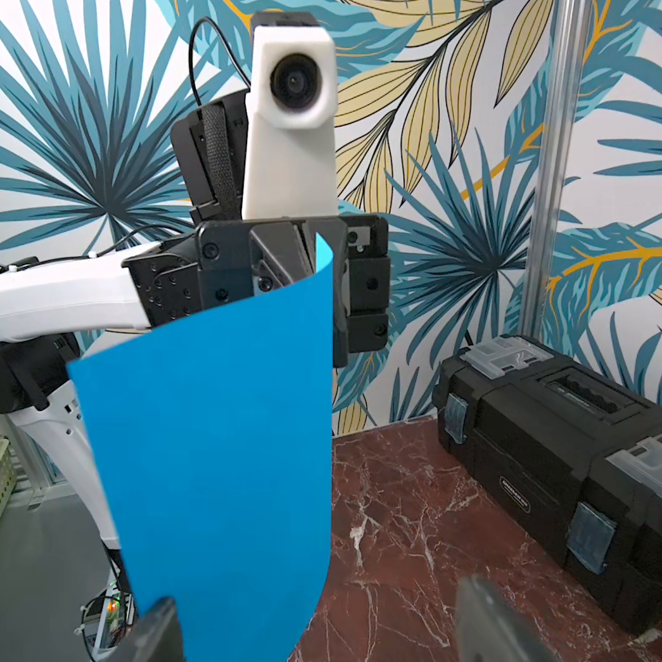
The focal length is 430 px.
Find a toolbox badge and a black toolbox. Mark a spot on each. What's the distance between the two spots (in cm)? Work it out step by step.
Toolbox badge: pixel (517, 499), depth ≈ 63.9 cm
Black toolbox: pixel (597, 471), depth ≈ 50.7 cm
Difference across the image ≈ 8.0 cm
Depth difference = 63.9 − 50.7 = 13.2 cm
Total distance = √(difference across the image² + depth difference²) = √(8.0² + 13.2²) = 15.4 cm
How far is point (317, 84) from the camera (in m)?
0.19
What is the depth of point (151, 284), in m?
0.32
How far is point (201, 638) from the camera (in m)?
0.10
